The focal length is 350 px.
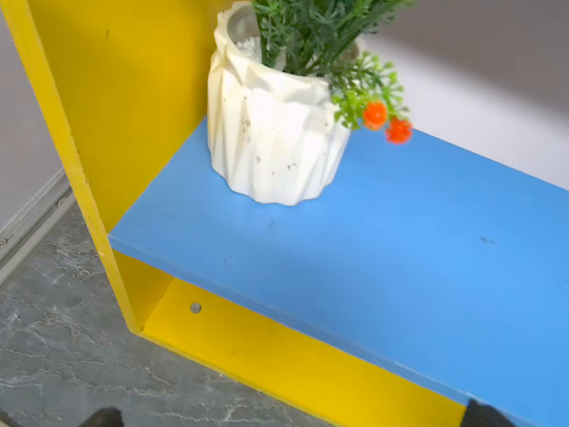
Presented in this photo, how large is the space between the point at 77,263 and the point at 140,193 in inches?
6.67

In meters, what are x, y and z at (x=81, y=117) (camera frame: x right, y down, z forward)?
(-0.081, -0.036, 0.142)

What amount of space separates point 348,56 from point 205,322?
23.0 cm

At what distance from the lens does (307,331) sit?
0.186 m

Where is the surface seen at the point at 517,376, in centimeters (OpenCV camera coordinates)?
(12.8, 8.4, 18.8)

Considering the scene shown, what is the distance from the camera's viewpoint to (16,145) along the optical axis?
0.357m

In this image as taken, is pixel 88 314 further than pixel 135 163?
Yes

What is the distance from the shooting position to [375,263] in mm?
215

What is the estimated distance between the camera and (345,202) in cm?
24.2

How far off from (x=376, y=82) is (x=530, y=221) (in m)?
0.206

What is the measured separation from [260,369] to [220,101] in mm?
205

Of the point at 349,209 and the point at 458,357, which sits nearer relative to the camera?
the point at 458,357

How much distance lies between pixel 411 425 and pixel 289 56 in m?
0.285

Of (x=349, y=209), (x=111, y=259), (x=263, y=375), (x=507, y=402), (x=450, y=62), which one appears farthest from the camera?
(x=450, y=62)

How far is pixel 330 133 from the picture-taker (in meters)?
0.195

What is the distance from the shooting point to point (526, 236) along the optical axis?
25.4 centimetres

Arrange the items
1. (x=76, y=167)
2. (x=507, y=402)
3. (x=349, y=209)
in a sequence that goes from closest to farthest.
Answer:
(x=76, y=167), (x=507, y=402), (x=349, y=209)

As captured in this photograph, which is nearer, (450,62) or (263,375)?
(263,375)

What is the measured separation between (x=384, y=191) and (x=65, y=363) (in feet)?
0.919

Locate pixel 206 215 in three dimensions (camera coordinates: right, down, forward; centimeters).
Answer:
(-4.8, 0.1, 21.3)

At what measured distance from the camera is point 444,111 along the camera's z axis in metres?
0.471

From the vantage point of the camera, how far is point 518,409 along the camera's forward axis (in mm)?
177

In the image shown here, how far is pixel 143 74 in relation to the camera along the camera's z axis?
0.572 ft
